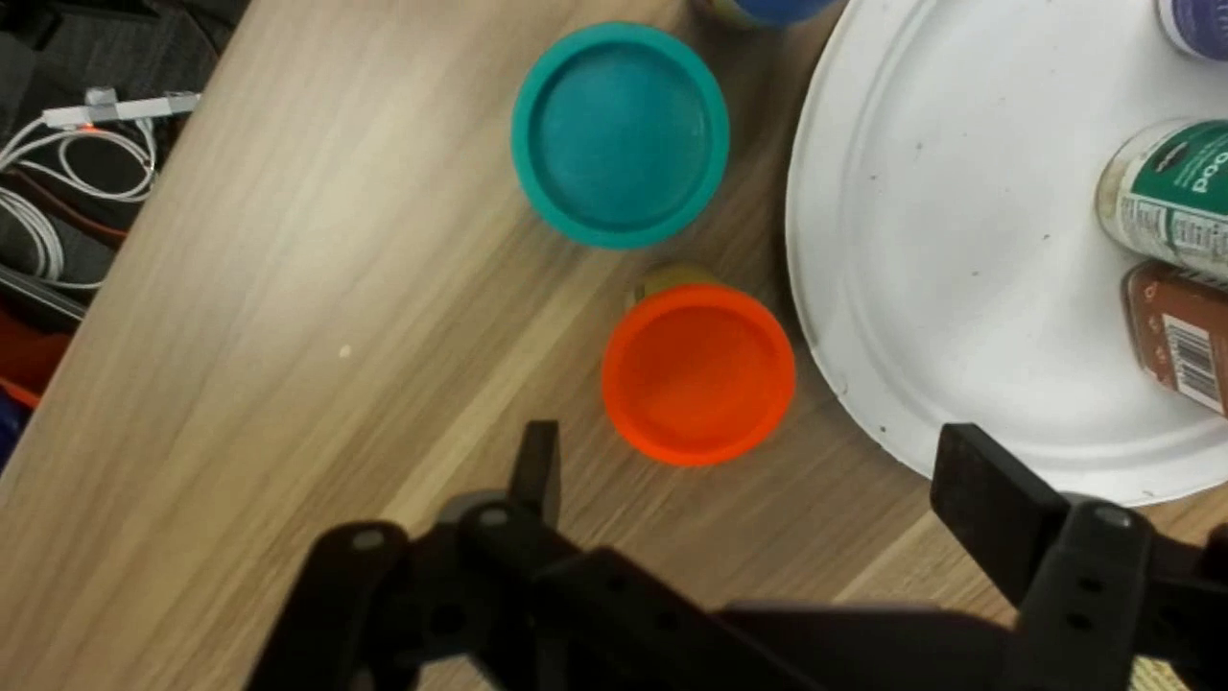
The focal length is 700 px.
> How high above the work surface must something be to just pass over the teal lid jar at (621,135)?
approximately 55 mm
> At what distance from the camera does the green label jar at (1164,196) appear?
approximately 196 mm
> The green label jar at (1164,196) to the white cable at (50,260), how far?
approximately 1642 mm
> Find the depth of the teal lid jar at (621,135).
approximately 168 mm
